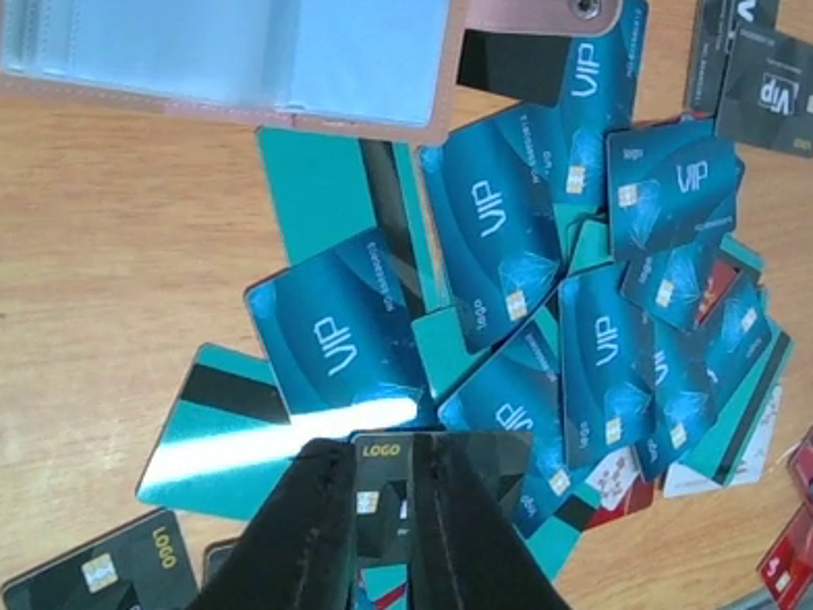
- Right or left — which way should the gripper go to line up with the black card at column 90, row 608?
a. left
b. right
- a
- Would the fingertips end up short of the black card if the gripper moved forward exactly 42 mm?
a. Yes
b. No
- a
